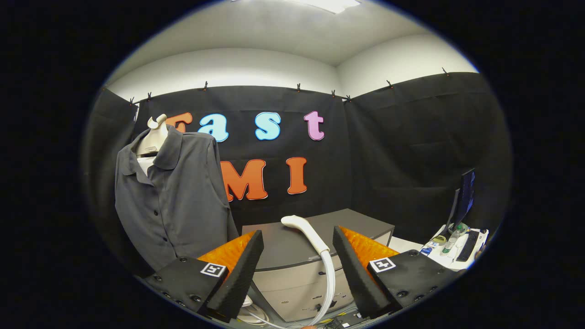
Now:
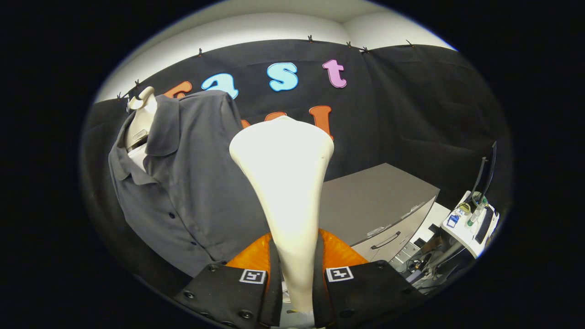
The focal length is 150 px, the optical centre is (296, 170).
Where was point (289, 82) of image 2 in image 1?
[272, 132]
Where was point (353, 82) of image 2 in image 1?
[331, 133]
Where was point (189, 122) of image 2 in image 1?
[186, 152]
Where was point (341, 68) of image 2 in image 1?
[320, 120]
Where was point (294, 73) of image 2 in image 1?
[277, 124]
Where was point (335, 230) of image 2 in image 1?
[279, 252]
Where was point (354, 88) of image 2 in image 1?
[331, 139]
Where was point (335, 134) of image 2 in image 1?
[308, 185]
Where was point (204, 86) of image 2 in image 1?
[202, 122]
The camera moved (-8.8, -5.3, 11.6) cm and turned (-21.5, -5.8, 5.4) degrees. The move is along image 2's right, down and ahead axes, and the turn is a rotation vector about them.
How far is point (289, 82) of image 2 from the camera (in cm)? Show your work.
In image 1: (272, 132)
Lens distortion: too large to triangulate
Estimated depth: about 85.9 cm
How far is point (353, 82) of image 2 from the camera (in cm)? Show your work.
In image 1: (331, 133)
Lens distortion: too large to triangulate
Estimated depth: about 102.3 cm
